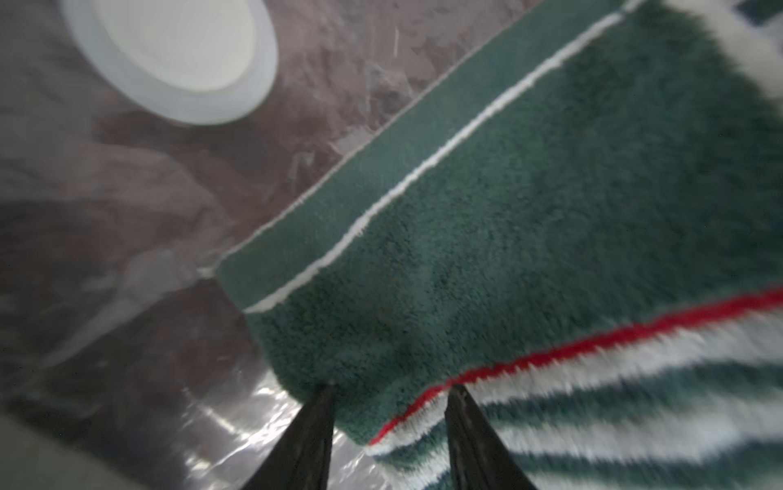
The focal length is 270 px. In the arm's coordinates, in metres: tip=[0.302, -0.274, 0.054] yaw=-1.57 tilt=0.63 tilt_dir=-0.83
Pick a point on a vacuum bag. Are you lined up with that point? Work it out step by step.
Vacuum bag: pixel (127, 238)
Spot straight below the gripper: (349, 351)
Offset right in the image ~ -0.077 m
Offset up in the image ~ 0.053 m
Image right, in the arm's axes = (cos(yaw), sin(yaw)) = (cos(-1.57), sin(-1.57)) = (0.001, -1.000)
Image up, in the arm's axes = (-sin(yaw), cos(yaw)) = (1.000, 0.001)
Move = offset right * image right + offset up * image up = -0.077 * (0.001, -1.000) + 0.053 * (1.000, 0.001) = (0.053, 0.077) m
Target = tip + move = (0.302, -0.274) + (0.053, 0.077) = (0.355, -0.197) m
Length of the move = sqrt(0.053**2 + 0.077**2) = 0.093 m
Lined up (within 0.02 m)? 0.093 >= 0.02, so no
